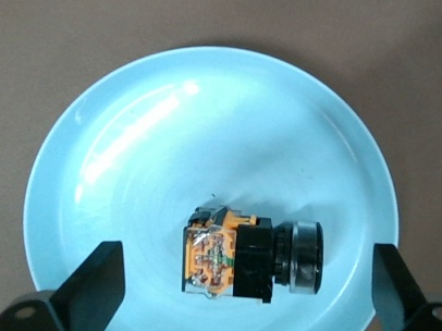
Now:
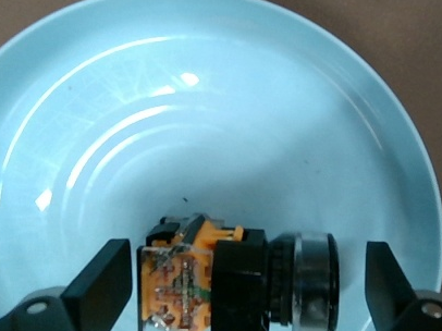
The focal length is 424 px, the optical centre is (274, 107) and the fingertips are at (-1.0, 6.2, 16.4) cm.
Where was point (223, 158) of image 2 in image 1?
[241, 165]
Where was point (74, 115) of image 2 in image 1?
[134, 133]
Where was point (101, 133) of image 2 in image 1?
[153, 146]
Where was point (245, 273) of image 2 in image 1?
[258, 248]
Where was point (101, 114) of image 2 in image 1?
[154, 132]
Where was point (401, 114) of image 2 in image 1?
[370, 139]
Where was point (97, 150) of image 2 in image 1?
[149, 158]
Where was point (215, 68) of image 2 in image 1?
[236, 101]
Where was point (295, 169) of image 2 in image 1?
[293, 174]
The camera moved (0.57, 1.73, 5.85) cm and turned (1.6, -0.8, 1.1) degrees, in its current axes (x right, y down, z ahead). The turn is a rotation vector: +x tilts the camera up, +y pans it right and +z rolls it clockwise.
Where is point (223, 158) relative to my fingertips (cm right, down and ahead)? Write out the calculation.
In image 1: (241, 165)
Lens distortion: small
With the camera's turn undone = (241, 165) rotated by (-1.6, 0.8, -1.1) degrees = (248, 178)
Shift in x = 248 - 223 = 25 px
Pixels from centre = 248 - 274 = -26 px
Depth = (focal length * move right - pixels from centre * move ahead) / shift = (424 * 0.57 - (-26) * 5.85) / 25 = (241.68 - (-152.1)) / 25 = 393.78 / 25 = 15.8 cm
Right of the camera = (x - centre x) * depth / focal length = (223 - 274) * 15.8 / 424 = -1.9 cm
Down from the camera = (y - centre y) * depth / focal length = (158 - 107) * 15.8 / 424 = 1.9 cm
From the fingertips = (right, down, depth) - fingertips = (-1.9, 1.9, 15.8) - (-1.0, 6.2, 16.4) = (-0.9, -4.3, -0.6) cm
Between the fingers? no
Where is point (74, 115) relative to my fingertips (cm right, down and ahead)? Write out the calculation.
In image 1: (134, 133)
Lens distortion: small
With the camera's turn undone = (134, 133) rotated by (-1.6, 0.8, -1.1) degrees = (141, 147)
Shift in x = 141 - 74 = 67 px
Pixels from centre = 141 - 274 = -133 px
Depth = (focal length * move right - pixels from centre * move ahead) / shift = (424 * 0.57 - (-133) * 5.85) / 67 = (241.68 - (-778.05)) / 67 = 1019.73 / 67 = 15.2 cm
Right of the camera = (x - centre x) * depth / focal length = (74 - 274) * 15.2 / 424 = -7.2 cm
Down from the camera = (y - centre y) * depth / focal length = (115 - 107) * 15.2 / 424 = 0.3 cm
From the fingertips = (right, down, depth) - fingertips = (-7.2, 0.3, 15.2) - (-1.0, 6.2, 16.4) = (-6.2, -5.9, -1.2) cm
Between the fingers? no
